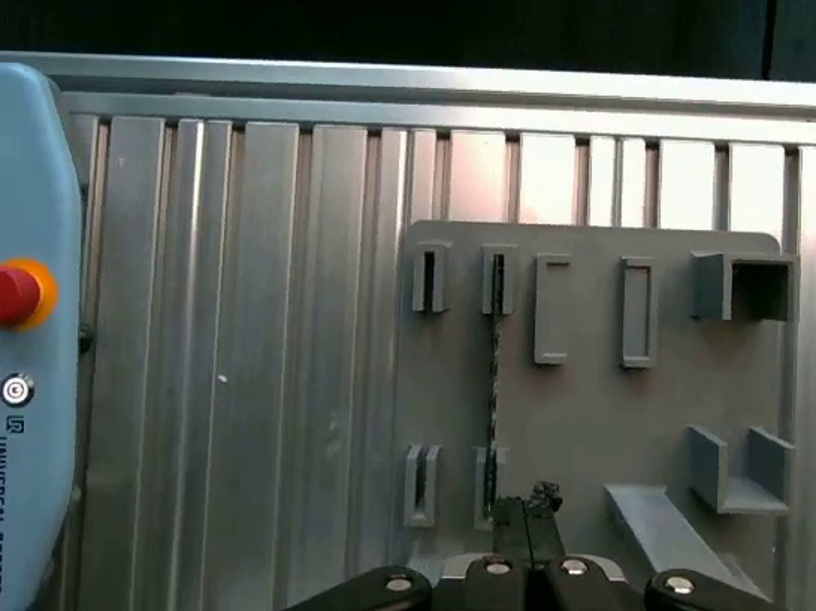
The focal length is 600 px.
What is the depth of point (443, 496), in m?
0.326
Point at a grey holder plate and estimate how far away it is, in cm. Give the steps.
Pixel: (638, 380)
Edge pixels: (398, 397), (776, 411)
Size in the image = sqrt((776 - 398)**2 + (411 - 397)**2) = 378 px
Physical size ~ 20.9 cm
Distance from the camera = focal length * physical size / size in the image = 600 * 20.9 / 378 = 33.2 cm
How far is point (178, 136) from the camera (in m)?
0.340
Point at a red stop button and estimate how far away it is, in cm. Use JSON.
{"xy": [21, 292], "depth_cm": 28.7}
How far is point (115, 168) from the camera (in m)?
0.339
